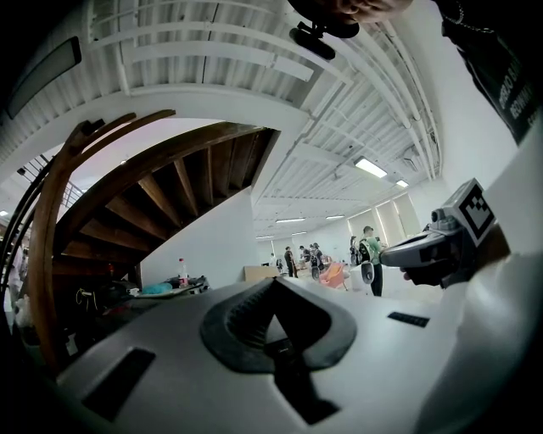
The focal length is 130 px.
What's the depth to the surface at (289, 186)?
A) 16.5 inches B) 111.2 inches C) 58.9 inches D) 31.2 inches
B
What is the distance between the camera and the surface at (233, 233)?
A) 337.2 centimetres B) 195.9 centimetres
B
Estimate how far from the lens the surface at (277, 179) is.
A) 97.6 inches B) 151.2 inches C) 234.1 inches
A
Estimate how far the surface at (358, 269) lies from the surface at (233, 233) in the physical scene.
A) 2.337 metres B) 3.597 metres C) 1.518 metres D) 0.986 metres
B
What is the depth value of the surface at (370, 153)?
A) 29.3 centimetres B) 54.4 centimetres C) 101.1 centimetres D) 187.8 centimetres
D
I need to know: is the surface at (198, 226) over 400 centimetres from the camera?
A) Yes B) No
B
